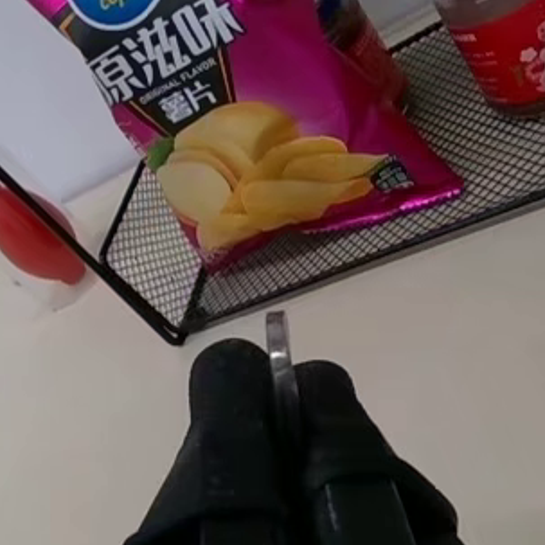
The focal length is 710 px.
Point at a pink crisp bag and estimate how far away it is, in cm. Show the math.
Pixel: (263, 134)
Edges: (123, 130), (314, 8)
Size in pixels = √((314 − 123)² + (130 − 8)²) = 227 px
Physical size ≈ 9.5 cm
Depth = focal length × physical size ÷ size in pixels = 710 × 9.5 ÷ 227 = 29.7 cm
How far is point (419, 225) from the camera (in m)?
0.303
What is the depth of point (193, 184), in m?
0.320
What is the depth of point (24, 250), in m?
0.488
